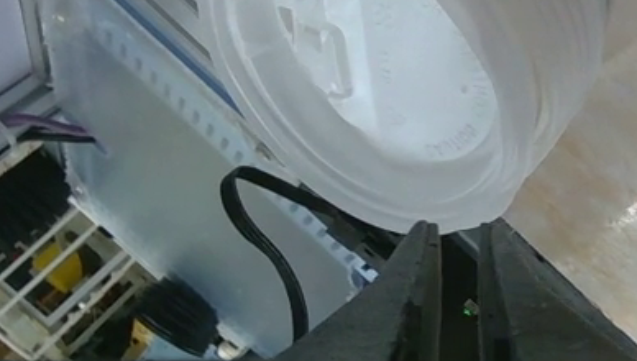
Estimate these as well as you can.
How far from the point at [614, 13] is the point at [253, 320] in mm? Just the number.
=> 557
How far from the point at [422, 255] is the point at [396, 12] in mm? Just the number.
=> 66
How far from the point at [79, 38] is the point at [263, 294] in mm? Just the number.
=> 249
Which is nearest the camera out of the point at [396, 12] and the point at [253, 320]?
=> point at [396, 12]
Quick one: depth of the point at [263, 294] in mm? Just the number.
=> 599
